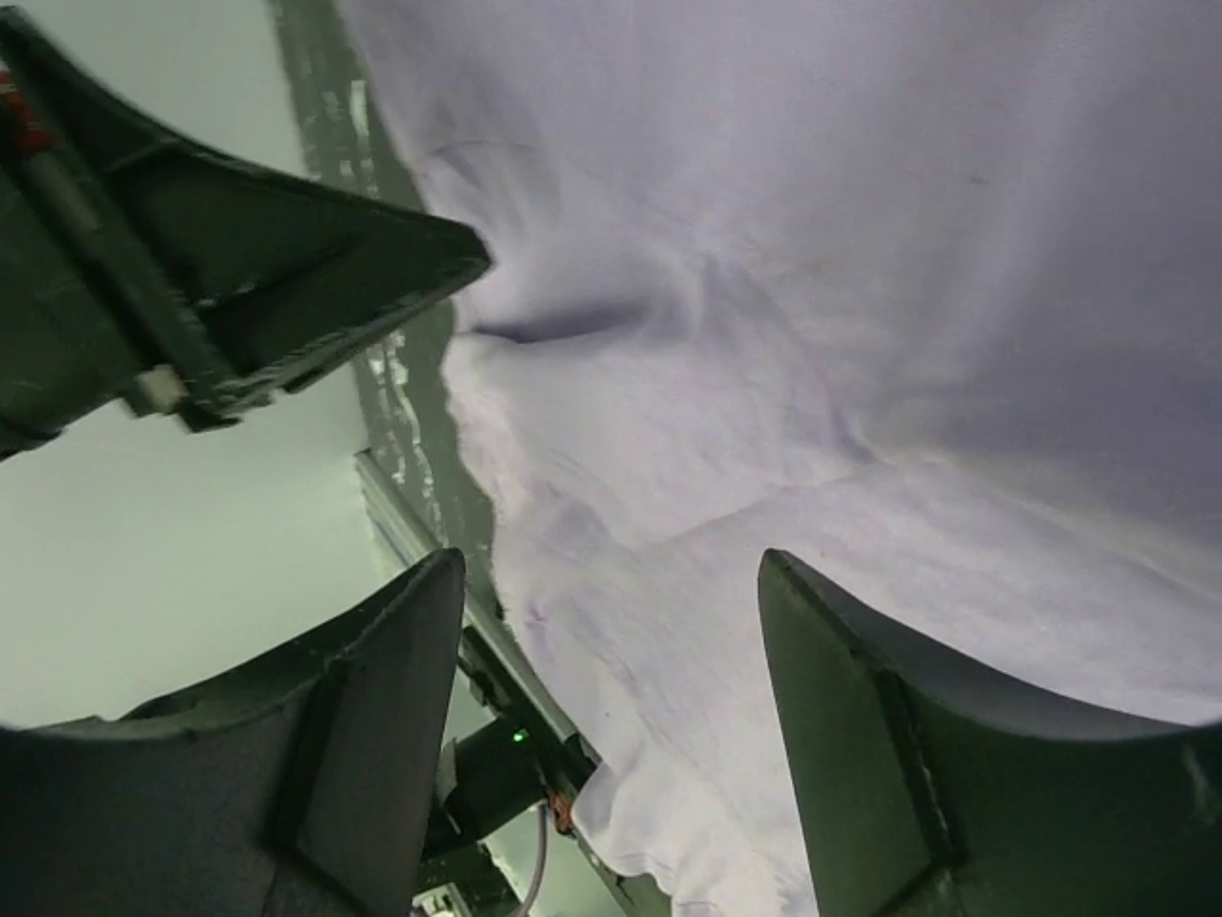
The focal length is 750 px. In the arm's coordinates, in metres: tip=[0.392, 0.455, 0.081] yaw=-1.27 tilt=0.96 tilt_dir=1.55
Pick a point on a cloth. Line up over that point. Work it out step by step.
Cloth: pixel (850, 291)
Spot straight below the gripper: (845, 445)
Gap right in the picture ≈ -0.006 m
Gap up in the picture ≈ 0.038 m
Picture right, in the arm's axes = (cos(yaw), sin(yaw)) = (cos(-1.27), sin(-1.27)) = (0.296, -0.955)
Picture up, in the arm's axes = (-sin(yaw), cos(yaw)) = (0.955, 0.296)
Move = gap right * picture right + gap up * picture up = -0.006 * (0.296, -0.955) + 0.038 * (0.955, 0.296) = (0.035, 0.017) m
New position = tip + move = (0.392, 0.455) + (0.035, 0.017) = (0.427, 0.472) m
Distance to move = sqrt(0.035^2 + 0.017^2) = 0.039 m
Lined up to begin with (within 0.02 m)? 0.039 >= 0.02, so no
